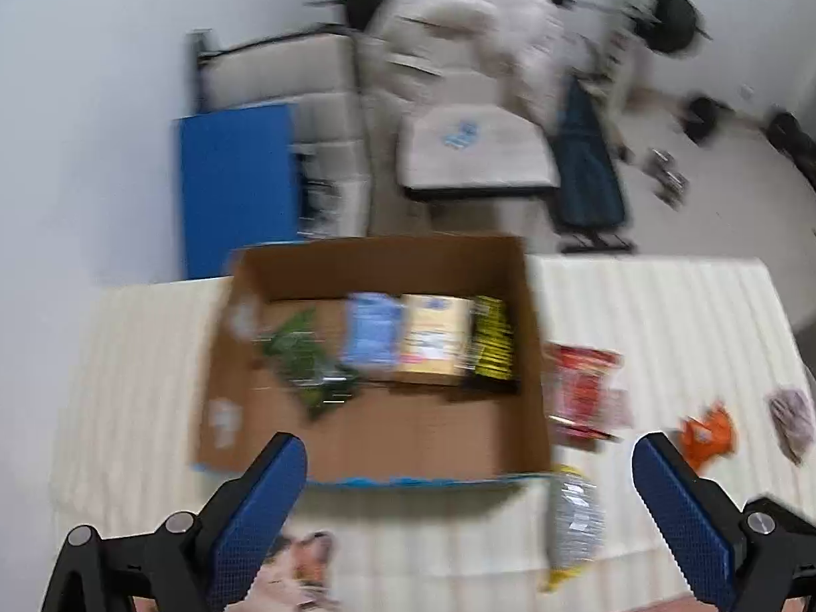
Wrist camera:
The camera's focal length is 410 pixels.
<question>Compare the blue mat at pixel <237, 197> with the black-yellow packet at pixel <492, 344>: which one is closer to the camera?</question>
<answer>black-yellow packet</answer>
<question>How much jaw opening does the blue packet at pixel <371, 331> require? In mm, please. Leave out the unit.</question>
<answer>63</answer>
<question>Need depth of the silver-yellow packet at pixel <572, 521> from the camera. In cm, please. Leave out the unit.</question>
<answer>37.8</answer>
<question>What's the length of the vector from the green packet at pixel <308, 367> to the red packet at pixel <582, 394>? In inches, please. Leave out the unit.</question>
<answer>11.8</answer>
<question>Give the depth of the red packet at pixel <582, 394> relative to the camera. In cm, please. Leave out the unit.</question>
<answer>43.6</answer>
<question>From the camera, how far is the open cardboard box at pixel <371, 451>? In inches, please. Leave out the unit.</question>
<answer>16.4</answer>
